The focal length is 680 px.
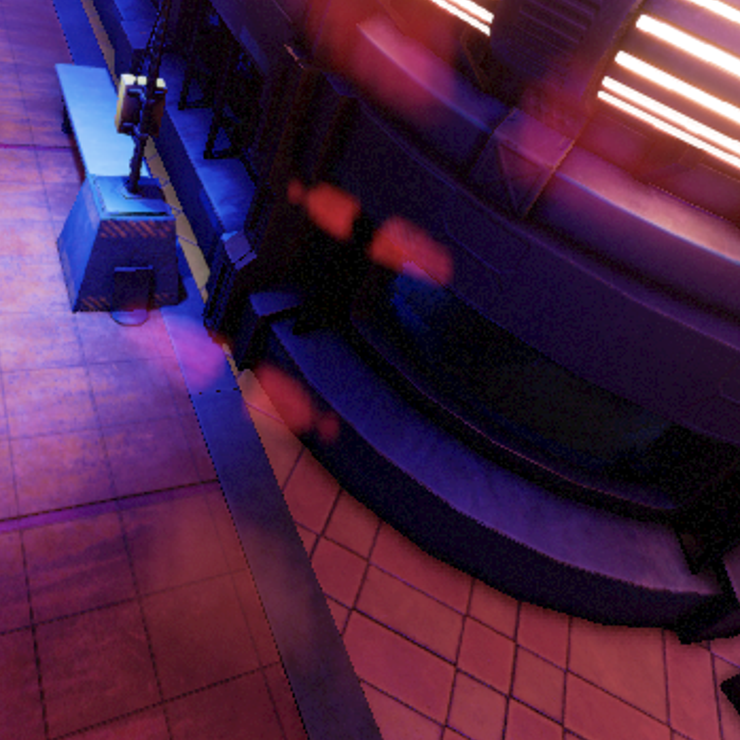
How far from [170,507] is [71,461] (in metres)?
0.88

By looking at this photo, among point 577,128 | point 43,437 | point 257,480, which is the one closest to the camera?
point 577,128

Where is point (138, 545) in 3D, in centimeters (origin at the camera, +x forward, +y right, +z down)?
(513, -175, 129)

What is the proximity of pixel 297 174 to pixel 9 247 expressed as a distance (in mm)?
3280

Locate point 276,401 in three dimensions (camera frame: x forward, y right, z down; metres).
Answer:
(6.47, -0.91, 0.27)

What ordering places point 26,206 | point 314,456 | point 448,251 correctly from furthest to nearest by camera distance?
point 26,206
point 314,456
point 448,251

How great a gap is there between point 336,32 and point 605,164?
216cm

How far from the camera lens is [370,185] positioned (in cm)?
483

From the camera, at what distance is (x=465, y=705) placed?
537 cm

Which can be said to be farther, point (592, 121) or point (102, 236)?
point (102, 236)

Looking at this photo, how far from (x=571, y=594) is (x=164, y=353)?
13.7 feet

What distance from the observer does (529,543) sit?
5.73m

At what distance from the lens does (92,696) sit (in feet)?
14.4

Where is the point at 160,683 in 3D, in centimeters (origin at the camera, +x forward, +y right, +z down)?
(461, -140, 203)

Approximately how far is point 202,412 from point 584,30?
4.47 m

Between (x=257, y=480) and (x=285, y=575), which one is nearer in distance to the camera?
(x=285, y=575)

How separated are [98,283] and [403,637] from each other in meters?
4.10

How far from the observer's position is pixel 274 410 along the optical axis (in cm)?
650

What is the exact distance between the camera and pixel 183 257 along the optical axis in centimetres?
742

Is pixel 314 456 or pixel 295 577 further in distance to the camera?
pixel 314 456

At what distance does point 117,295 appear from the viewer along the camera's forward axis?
639 cm

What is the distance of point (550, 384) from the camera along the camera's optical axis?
556 centimetres

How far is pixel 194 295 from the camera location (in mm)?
7077
